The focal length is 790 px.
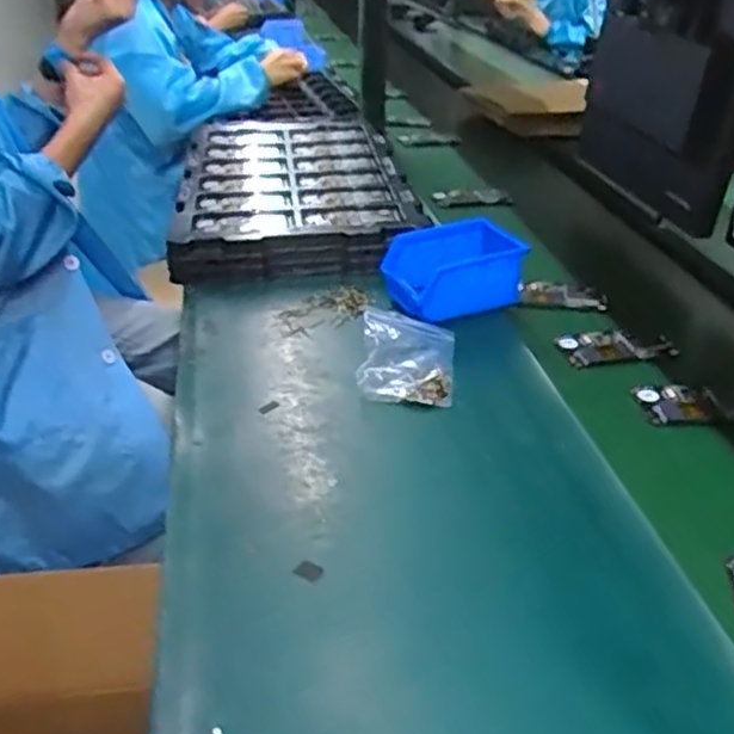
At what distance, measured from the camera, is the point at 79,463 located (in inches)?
42.43

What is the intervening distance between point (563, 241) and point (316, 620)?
1027mm

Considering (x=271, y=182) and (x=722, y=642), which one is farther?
(x=271, y=182)

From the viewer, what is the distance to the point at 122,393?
1121 mm

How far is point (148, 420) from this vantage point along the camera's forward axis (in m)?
1.132

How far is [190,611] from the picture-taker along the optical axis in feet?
1.730

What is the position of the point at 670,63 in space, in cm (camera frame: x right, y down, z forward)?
(40.5, -40.4, 104.1)

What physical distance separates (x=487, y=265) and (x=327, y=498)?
353 mm

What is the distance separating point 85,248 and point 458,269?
57.9cm

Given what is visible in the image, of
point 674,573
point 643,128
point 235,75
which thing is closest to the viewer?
point 674,573

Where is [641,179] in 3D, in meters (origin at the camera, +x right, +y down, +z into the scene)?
(0.403, -0.275, 1.142)

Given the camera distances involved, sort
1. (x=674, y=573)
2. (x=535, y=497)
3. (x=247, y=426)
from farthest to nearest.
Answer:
(x=247, y=426) → (x=535, y=497) → (x=674, y=573)

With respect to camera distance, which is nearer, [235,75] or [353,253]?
[353,253]

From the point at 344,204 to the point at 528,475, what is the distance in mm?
597

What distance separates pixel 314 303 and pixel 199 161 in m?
0.434

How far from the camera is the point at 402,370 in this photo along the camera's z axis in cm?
77.1

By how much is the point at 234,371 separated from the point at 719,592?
0.486 metres

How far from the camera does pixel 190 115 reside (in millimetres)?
1577

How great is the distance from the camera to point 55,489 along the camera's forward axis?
3.599 feet

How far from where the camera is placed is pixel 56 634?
110.6 centimetres

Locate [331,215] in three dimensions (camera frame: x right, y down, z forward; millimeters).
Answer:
(-47, -203, 1071)

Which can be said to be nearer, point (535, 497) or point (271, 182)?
point (535, 497)

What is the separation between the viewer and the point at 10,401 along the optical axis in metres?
1.028
